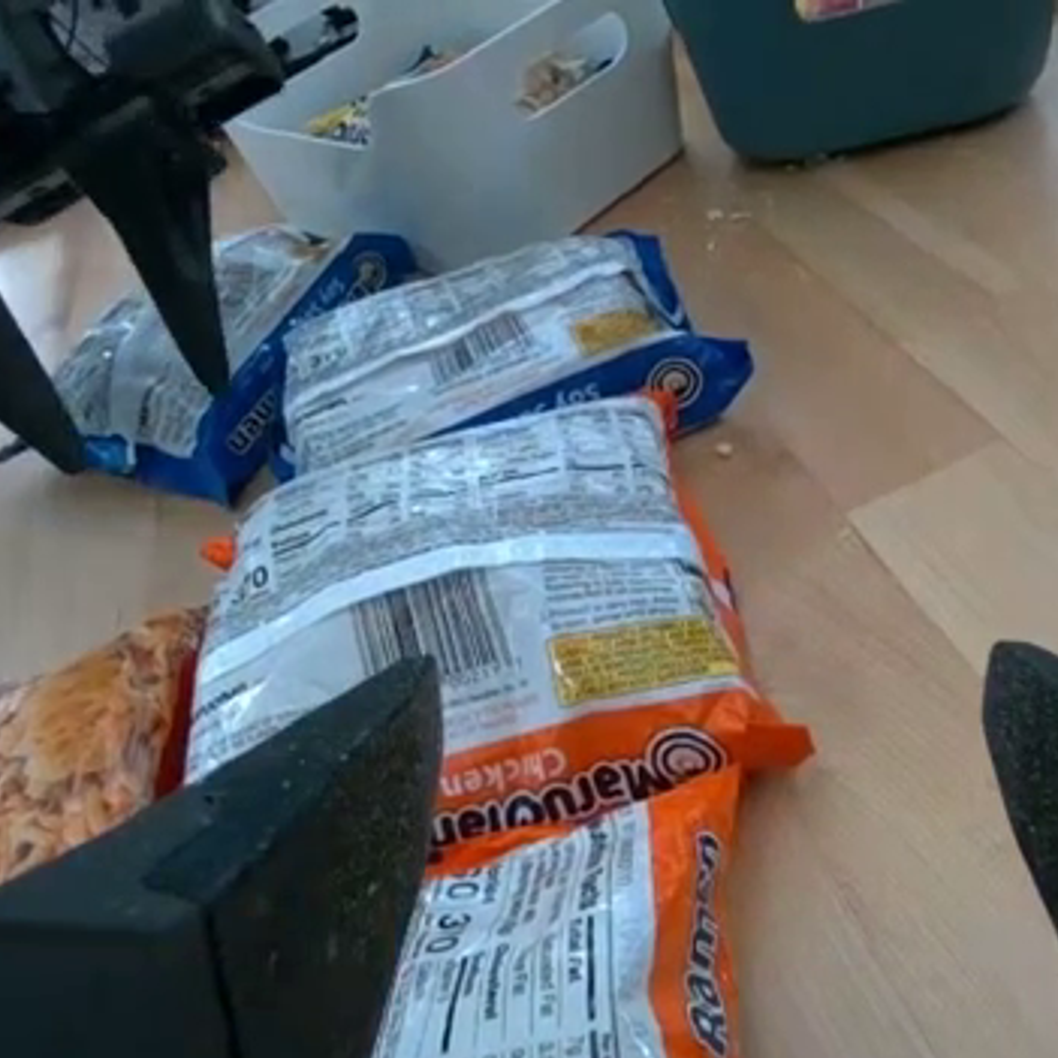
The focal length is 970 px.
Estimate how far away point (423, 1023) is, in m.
0.149
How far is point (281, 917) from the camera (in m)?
0.069
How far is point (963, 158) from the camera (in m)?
0.357
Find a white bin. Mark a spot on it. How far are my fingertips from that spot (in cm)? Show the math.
Where the fingertips would meet: at (710, 717), depth ≈ 10.9 cm
White bin: at (480, 179), depth ≈ 35.5 cm
Ahead = object depth − fingertip depth = 35.5 − 10.9 = 24.6 cm
Right of the fingertips ≈ -6.0 cm
Down from the fingertips ≈ -15.5 cm
Straight-line distance = √(ahead² + right² + down²) = √(24.6² + (-6.0)² + (-15.5)²) = 29.7 cm
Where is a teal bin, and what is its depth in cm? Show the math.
Pixel: (902, 70)
Edges: (700, 79), (1035, 79)
Size in the image = 1035 − 700 = 335 px
Actual size ≈ 12.5 cm
Distance = focal length × actual size / size in the image = 970 × 12.5 / 335 = 36.2 cm
